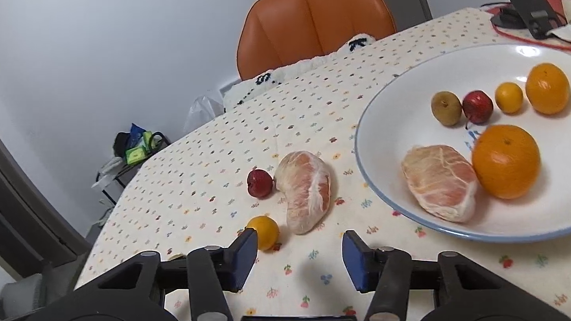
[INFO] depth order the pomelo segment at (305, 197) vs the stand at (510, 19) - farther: the stand
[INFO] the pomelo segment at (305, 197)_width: 4 centimeters
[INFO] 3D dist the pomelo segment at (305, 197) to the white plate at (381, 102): 10 centimeters
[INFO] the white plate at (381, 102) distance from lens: 23 centimeters
